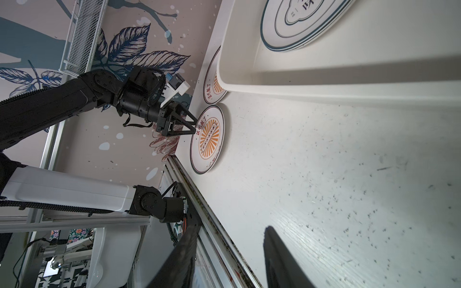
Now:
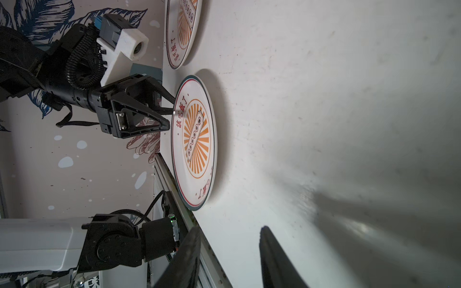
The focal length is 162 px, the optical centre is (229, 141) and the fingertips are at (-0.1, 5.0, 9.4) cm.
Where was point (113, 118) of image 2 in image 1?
[167, 124]
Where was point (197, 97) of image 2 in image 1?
[215, 116]
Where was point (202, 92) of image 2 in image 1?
[220, 114]
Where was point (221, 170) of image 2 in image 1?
[221, 157]
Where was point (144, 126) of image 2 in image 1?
[180, 131]
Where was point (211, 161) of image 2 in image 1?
[217, 151]
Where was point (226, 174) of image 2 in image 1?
[224, 159]
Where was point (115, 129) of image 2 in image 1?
[165, 130]
